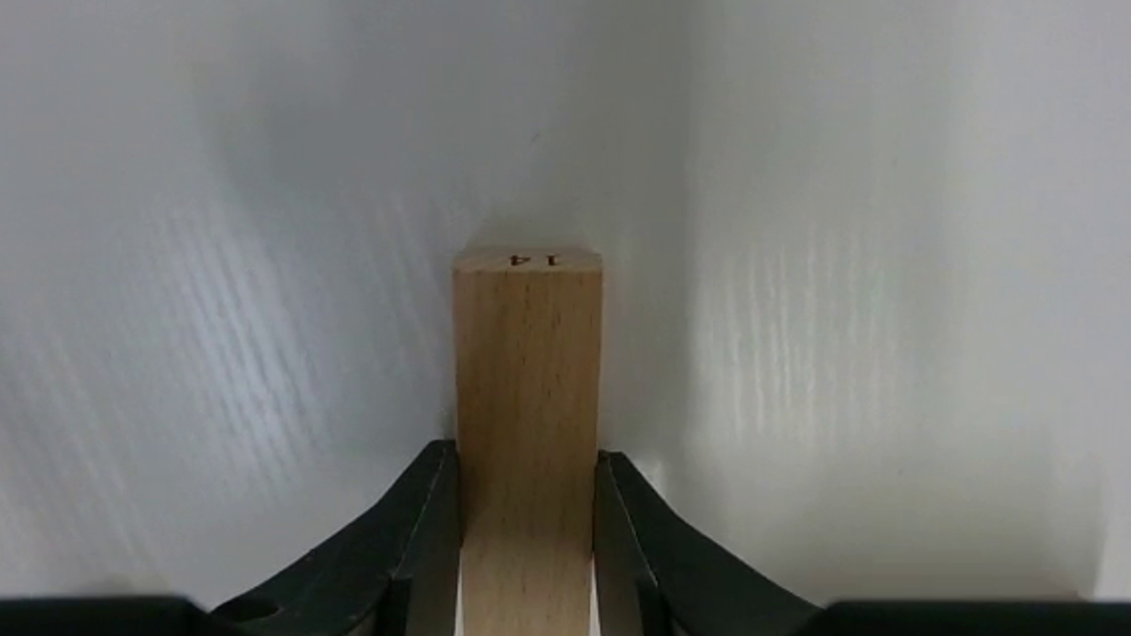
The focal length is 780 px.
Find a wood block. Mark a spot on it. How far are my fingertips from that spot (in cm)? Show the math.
Where the fingertips would meet: at (522, 471), depth ~ 14.9 cm
Wood block: at (525, 304), depth ~ 11.9 cm
Ahead = object depth - fingertip depth = 11.9 - 14.9 = -3.0 cm
Right of the fingertips ~ 0.1 cm
Down from the fingertips ~ -3.0 cm
Total distance = sqrt(ahead**2 + right**2 + down**2) = sqrt((-3.0)**2 + 0.1**2 + (-3.0)**2) = 4.2 cm
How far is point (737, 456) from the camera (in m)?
0.153
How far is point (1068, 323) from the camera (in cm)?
14.3
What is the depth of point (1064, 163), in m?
0.132
